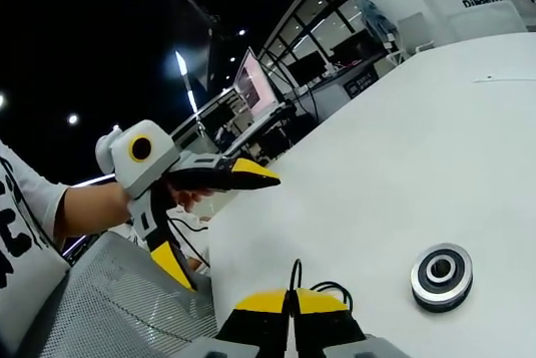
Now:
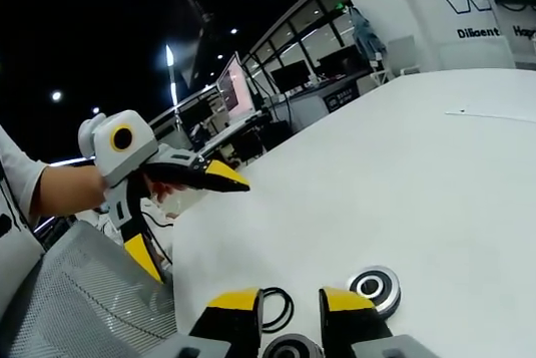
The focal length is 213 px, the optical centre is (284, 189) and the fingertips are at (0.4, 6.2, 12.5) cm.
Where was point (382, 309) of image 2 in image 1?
[455, 294]
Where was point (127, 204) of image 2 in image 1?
[152, 213]
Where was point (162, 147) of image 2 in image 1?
[184, 154]
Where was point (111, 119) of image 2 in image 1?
[128, 132]
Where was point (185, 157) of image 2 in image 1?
[209, 160]
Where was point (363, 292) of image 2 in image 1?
[433, 276]
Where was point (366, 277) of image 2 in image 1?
[436, 257]
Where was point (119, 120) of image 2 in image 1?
[136, 131]
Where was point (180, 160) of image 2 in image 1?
[204, 164]
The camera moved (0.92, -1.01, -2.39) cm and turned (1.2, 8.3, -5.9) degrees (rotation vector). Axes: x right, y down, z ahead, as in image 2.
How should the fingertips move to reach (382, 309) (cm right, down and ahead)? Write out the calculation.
Match in image 1: (455, 294)
Lens distortion: too large to triangulate
Estimated depth: about 11.6 cm
Right of the camera: about 6.6 cm
Down from the camera: about 8.1 cm
Offset = (right, down, depth) - fingertips = (6.6, 8.1, 11.6) - (0.4, 6.2, 12.5) = (6.2, 1.9, -0.9) cm
Between the fingers? no
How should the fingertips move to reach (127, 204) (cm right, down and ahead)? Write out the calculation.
Match in image 1: (152, 213)
Lens distortion: too large to triangulate
Estimated depth: about 17.0 cm
Right of the camera: about -15.7 cm
Down from the camera: about 1.5 cm
Offset = (right, down, depth) - fingertips = (-15.7, 1.5, 17.0) - (0.4, 6.2, 12.5) = (-16.1, -4.7, 4.5) cm
Between the fingers? no
